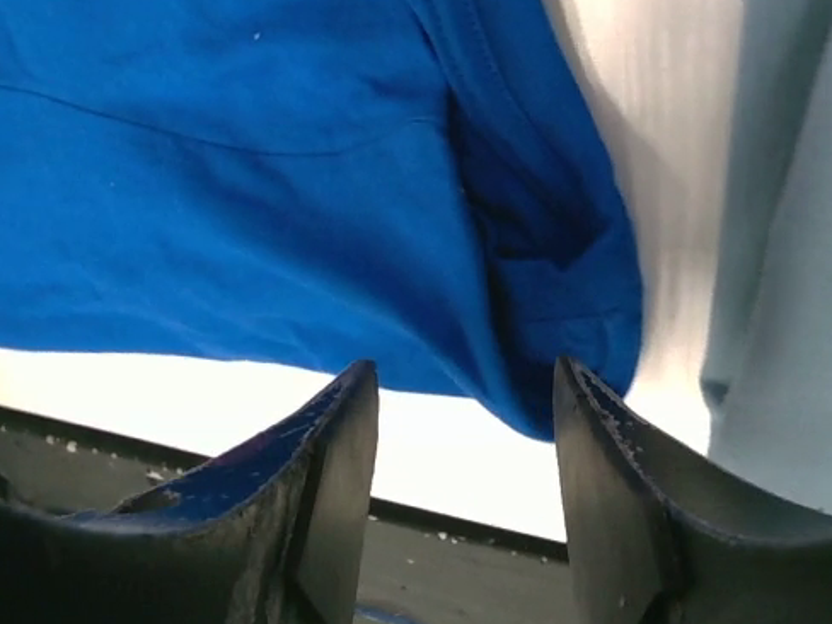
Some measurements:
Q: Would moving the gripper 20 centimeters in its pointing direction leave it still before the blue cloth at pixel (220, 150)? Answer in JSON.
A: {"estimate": false}
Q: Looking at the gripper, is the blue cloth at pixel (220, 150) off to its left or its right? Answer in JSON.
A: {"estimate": "left"}
